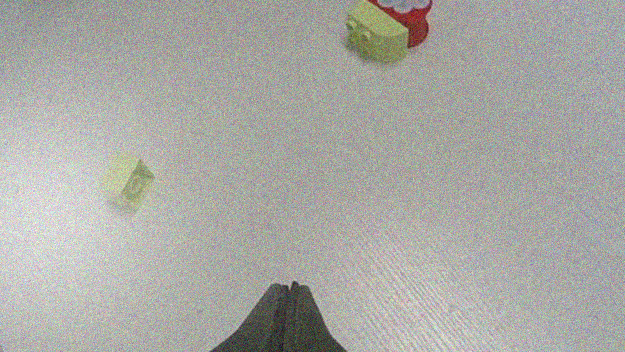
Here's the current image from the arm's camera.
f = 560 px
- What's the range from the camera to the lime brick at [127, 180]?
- Approximately 40.1 cm
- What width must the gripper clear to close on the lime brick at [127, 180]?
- Approximately 3.6 cm
